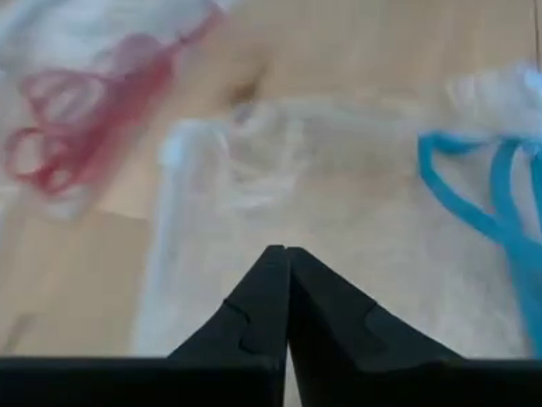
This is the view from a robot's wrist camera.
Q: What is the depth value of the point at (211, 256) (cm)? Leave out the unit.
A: 16.7
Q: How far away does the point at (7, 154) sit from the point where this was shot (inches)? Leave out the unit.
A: 8.4
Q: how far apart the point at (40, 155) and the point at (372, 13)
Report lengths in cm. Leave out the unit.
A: 19.0
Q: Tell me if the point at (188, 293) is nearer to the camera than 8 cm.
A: no
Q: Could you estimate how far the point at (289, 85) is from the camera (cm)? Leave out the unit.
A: 21.7
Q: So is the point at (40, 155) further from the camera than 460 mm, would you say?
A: no
